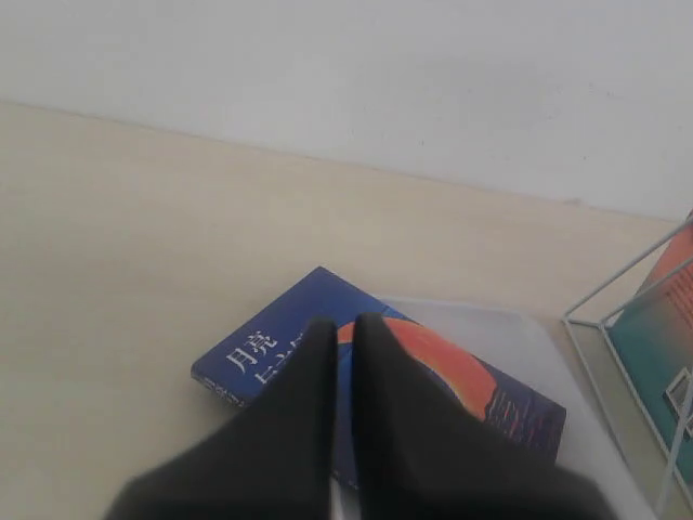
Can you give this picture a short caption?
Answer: Dark blue book beside a wire rack
0.4 m: is the spot at pixel <670, 114> farther than that from the camera? (Y/N)
Answer: Y.
Identify the one closer to the camera: the spot at pixel <80, 241> or the spot at pixel <487, 234>.
Answer: The spot at pixel <80, 241>.
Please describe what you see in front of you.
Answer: A dark blue book with white Chinese characters and an orange shape on its cover lies on a pale, flat item on a tan surface. To the right is a metal wire rack with teal and orange items in it, and there is a plain pale wall behind. My dark, blurry gripper is at the bottom, covering part of the book.
in the picture how much farther away the spot at pixel <356, 87> is than the book at pixel <261, 351>
Answer: About 0.309 m.
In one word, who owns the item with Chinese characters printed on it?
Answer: Unknown
